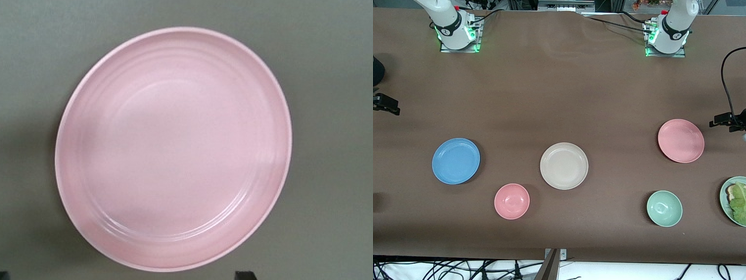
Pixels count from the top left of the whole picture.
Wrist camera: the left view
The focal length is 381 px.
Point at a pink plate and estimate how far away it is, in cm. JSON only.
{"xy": [173, 148], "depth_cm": 32.0}
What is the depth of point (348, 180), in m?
0.384
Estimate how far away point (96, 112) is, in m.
0.291
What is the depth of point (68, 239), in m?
0.312
